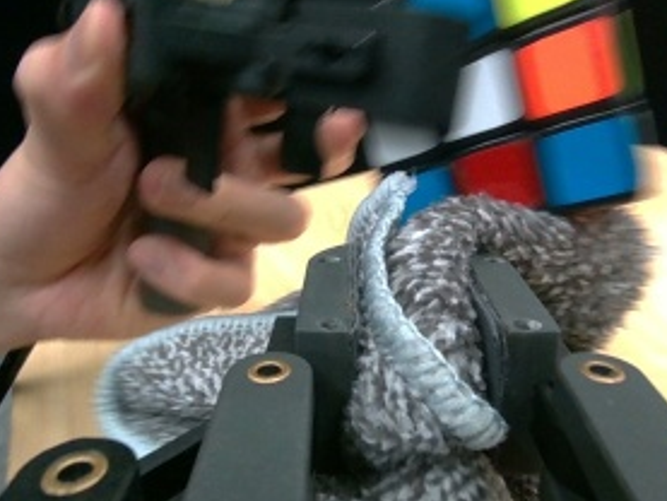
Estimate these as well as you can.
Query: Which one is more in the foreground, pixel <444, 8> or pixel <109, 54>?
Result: Should be pixel <444, 8>.
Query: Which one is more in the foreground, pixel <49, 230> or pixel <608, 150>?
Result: Should be pixel <608, 150>.
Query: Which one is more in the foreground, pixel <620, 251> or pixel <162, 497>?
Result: Should be pixel <162, 497>.
